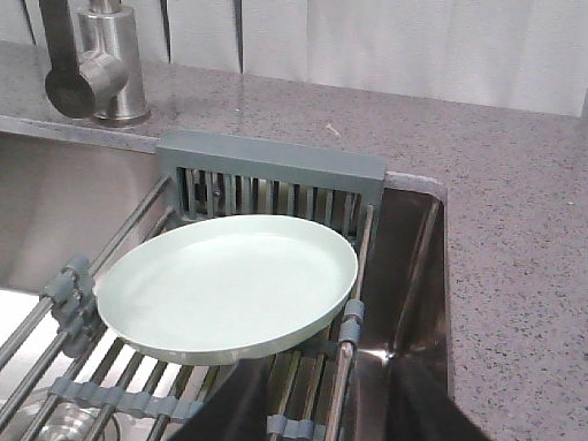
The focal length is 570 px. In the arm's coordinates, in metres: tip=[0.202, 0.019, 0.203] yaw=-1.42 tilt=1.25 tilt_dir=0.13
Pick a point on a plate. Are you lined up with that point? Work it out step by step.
Plate: at (227, 282)
Going straight down, the gripper lands: below the image
Offset right in the image ~ -0.062 m
Offset up in the image ~ 0.249 m
Image right, in the arm's axes = (cos(yaw), sin(yaw)) = (cos(-1.42), sin(-1.42)) = (0.150, -0.989)
Image up, in the arm's axes = (-sin(yaw), cos(yaw)) = (0.989, 0.150)
Move = offset right * image right + offset up * image up = -0.062 * (0.150, -0.989) + 0.249 * (0.989, 0.150) = (0.237, 0.099) m
Target = tip + move = (0.202, 0.019) + (0.237, 0.099) = (0.439, 0.118) m
Distance to move = sqrt(0.237**2 + 0.099**2) = 0.257 m
Lined up (within 0.02 m)? 0.257 >= 0.02, so no
